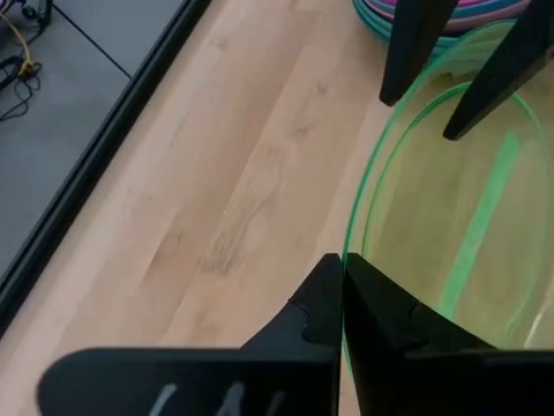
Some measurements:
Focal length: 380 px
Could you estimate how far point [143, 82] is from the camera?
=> ~432 mm.
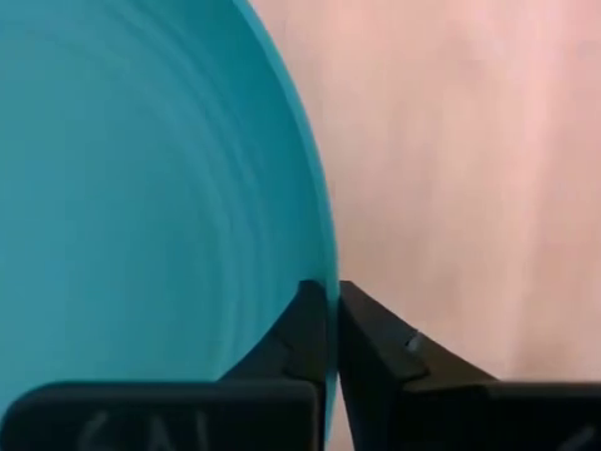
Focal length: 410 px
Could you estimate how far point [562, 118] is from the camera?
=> ~173 mm.
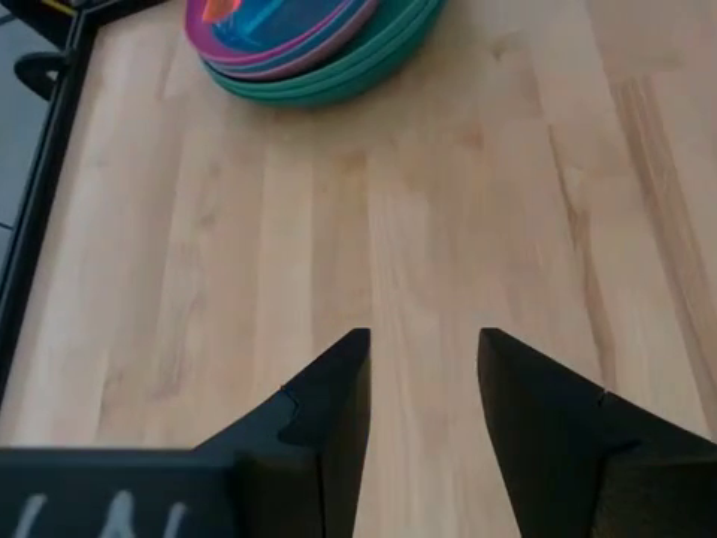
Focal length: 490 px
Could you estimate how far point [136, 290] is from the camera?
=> ~426 mm.
